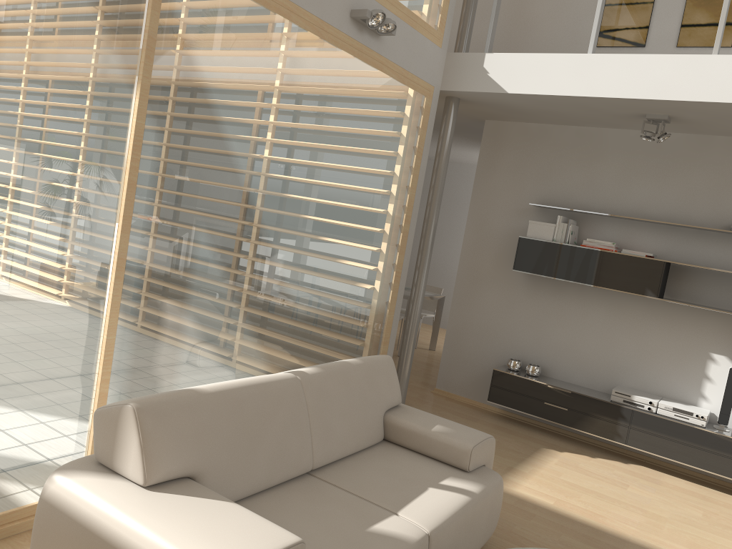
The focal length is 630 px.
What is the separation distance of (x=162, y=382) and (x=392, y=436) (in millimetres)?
1234

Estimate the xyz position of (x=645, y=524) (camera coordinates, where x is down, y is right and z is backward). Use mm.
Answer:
(1571, 1755, -3985)

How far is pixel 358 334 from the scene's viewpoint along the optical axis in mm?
4790

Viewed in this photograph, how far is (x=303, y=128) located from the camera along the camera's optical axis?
12.5 ft

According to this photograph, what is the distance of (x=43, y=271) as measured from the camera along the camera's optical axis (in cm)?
264

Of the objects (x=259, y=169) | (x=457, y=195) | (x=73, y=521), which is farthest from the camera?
(x=457, y=195)

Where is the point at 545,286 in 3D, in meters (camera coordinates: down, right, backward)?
(0.11, 1.62, -5.74)

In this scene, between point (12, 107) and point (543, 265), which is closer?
point (12, 107)

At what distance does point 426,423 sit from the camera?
338 centimetres

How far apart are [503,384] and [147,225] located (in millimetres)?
3660

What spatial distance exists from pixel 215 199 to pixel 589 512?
2996 millimetres

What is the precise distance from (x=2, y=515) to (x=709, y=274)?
4.98 m

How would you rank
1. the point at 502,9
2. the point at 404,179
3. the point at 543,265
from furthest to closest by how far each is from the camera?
the point at 502,9
the point at 543,265
the point at 404,179

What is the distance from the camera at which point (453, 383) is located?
620 centimetres

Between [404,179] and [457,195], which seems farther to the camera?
[457,195]

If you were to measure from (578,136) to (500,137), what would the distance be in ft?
2.39

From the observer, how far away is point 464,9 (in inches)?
205

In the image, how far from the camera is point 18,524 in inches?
108

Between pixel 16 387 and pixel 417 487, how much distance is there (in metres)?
1.79

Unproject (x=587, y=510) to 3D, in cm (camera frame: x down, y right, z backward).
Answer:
(151, 142, -405)

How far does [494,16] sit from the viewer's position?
16.1 feet

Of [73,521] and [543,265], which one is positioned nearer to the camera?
[73,521]

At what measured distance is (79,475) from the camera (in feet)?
7.16
